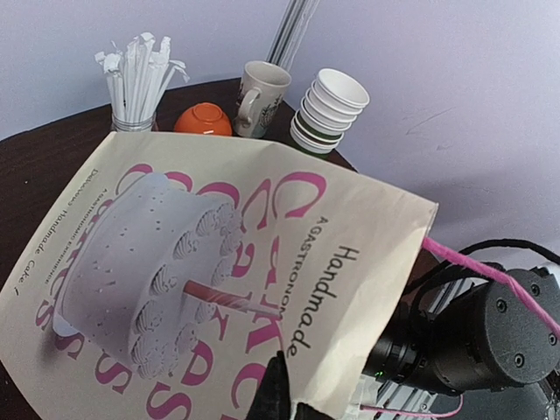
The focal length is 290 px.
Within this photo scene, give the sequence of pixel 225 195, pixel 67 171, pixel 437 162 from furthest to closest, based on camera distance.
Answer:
pixel 437 162 → pixel 67 171 → pixel 225 195

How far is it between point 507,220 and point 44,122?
94.9cm

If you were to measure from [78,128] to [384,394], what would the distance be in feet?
2.28

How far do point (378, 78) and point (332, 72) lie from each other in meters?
0.23

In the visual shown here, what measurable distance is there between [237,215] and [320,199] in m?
0.05

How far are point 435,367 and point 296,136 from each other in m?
0.40

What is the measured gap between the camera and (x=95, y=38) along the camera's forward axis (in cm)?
38.1

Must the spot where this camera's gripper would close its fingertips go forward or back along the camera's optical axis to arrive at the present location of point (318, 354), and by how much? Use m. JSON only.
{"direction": "back", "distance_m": 0.019}

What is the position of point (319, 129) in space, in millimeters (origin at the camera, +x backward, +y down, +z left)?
(-436, -136, -48)

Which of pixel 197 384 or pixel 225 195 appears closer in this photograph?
pixel 197 384

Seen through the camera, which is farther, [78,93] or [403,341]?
[78,93]

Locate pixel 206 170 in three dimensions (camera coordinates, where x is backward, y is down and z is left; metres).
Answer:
(-0.171, -0.029, 0.049)

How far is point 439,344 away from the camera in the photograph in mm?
142

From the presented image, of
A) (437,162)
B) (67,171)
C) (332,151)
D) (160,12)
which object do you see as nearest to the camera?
(67,171)

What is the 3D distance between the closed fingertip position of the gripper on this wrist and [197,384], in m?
0.05

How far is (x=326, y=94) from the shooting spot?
15.34 inches

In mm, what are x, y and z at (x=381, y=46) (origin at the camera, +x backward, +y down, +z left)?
(-541, -371, -200)

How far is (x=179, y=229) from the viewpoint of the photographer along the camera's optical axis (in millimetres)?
153

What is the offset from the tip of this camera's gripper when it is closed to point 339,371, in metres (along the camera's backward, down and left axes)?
(0.022, -0.011, -0.013)

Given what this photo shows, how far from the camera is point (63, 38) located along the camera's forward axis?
335 millimetres

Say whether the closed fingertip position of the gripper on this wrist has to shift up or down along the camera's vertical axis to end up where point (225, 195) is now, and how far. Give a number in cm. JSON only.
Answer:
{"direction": "up", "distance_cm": 6.5}

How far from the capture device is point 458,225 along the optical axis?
0.58 meters

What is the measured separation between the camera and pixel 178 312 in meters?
0.13

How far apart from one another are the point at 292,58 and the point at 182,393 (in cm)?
80.0

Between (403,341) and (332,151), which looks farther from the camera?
(332,151)

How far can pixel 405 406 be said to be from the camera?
0.37 meters

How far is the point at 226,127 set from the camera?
1.699ft
